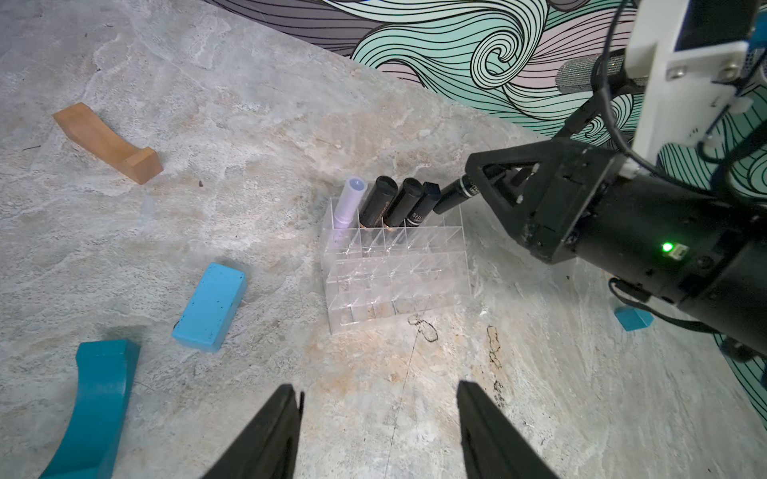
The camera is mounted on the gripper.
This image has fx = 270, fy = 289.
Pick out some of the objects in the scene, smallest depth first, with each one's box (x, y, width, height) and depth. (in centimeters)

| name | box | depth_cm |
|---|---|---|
| teal curved block | [40, 340, 99, 139] | 15.8 |
| blue rectangular block | [172, 263, 74, 89] | 19.6 |
| light purple tube | [334, 176, 34, 52] | 22.9 |
| wooden arch block | [52, 103, 111, 81] | 23.7 |
| blue rectangular block | [614, 306, 40, 25] | 40.6 |

